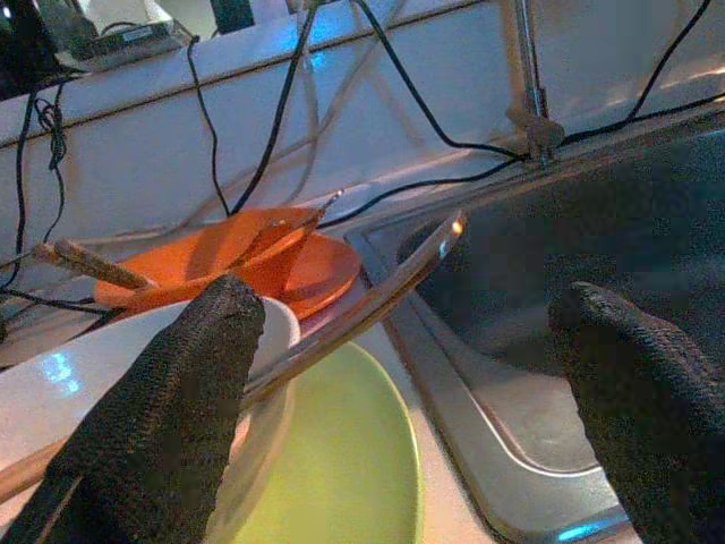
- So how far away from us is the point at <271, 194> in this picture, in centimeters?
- 53.2 cm
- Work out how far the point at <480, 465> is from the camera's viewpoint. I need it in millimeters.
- 168 mm
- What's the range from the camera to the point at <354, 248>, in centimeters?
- 44.7 cm
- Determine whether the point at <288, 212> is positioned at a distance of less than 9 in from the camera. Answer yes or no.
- no
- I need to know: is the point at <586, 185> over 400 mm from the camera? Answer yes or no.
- yes
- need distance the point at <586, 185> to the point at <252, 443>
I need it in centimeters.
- 47.9 cm
